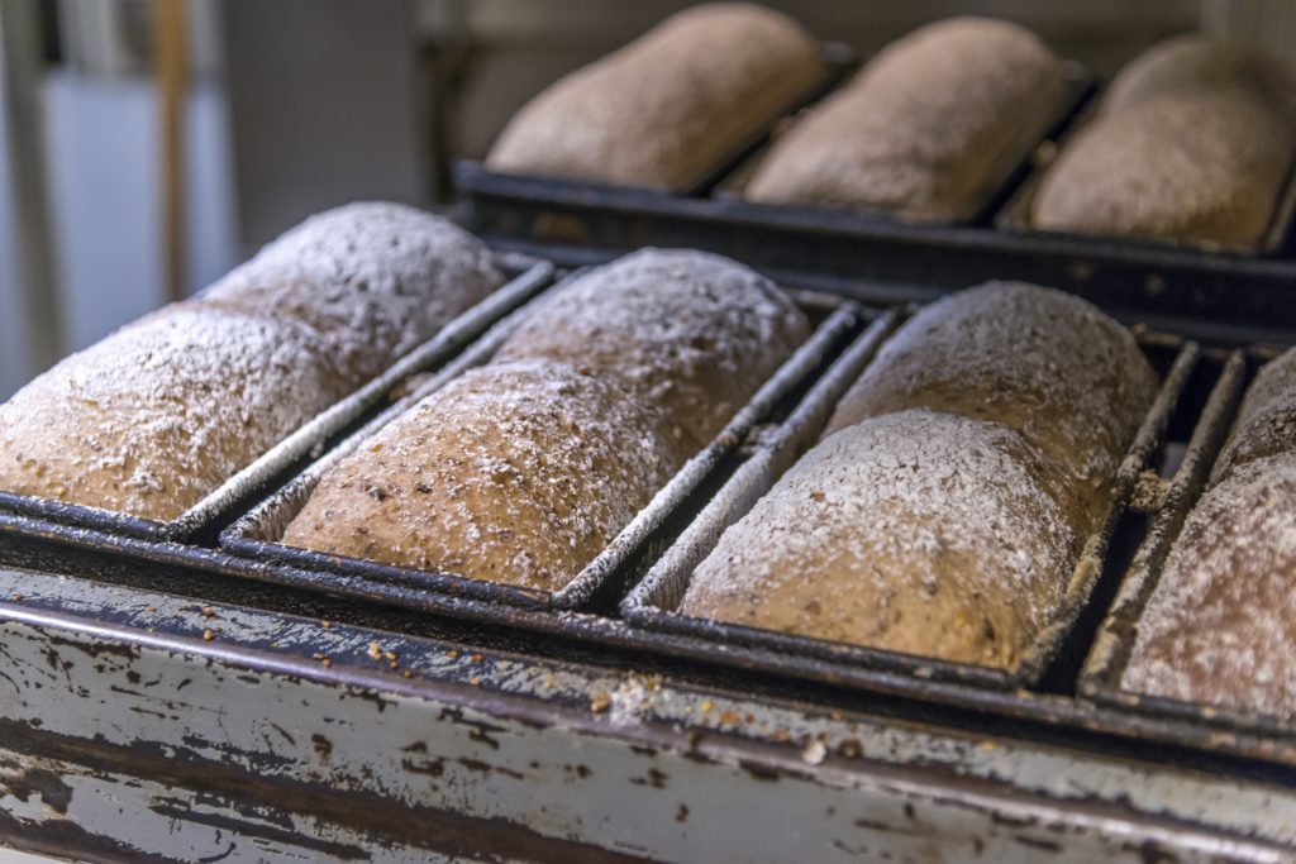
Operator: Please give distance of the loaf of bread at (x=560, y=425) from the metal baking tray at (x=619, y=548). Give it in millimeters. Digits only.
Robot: 82
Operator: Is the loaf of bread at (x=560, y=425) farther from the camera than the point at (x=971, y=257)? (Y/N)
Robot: N
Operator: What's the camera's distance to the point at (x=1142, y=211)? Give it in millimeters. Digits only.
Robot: 1044
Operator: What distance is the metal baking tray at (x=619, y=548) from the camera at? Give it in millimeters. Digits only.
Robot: 770
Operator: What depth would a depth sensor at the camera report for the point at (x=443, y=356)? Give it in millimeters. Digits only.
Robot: 955
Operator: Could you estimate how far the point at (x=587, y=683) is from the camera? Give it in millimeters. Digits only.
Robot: 720
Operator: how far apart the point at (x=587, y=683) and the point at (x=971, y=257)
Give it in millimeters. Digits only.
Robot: 381
